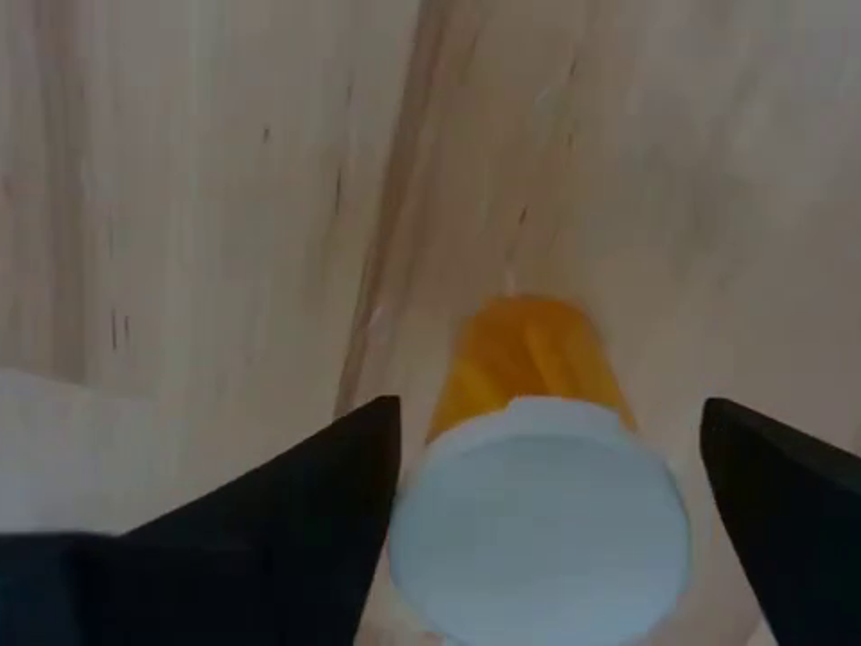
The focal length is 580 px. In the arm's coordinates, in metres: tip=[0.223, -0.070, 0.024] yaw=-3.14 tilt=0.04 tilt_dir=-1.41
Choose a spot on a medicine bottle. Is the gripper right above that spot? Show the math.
Medicine bottle: at (537, 503)
Where the gripper would land: (561, 430)
Offset right in the image ≈ -0.006 m
Offset up in the image ≈ 0.004 m
Image right, in the arm's axes = (cos(yaw), sin(yaw)) = (cos(-3.14), sin(-3.14)) = (-1.000, -0.002)
Image up, in the arm's axes = (-sin(yaw), cos(yaw)) = (0.002, -1.000)
Move = offset right · image right + offset up · image up = -0.006 · (-1.000, -0.002) + 0.004 · (0.002, -1.000) = (0.006, -0.004) m
Target = tip + move = (0.223, -0.070) + (0.006, -0.004) = (0.229, -0.074) m
Length of the move = √(0.006² + (-0.004)²) = 0.007 m
Lined up (within 0.02 m)? 0.007 < 0.02, so yes
